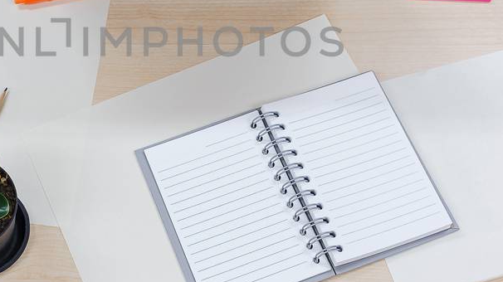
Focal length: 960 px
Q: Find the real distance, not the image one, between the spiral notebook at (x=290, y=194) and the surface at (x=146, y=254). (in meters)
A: 0.130 meters
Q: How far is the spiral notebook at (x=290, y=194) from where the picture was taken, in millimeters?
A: 793 millimeters
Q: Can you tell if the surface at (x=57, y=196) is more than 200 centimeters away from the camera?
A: No
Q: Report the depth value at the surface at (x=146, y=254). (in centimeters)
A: 76.5 centimeters
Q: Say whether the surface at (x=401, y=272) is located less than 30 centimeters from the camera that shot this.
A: No
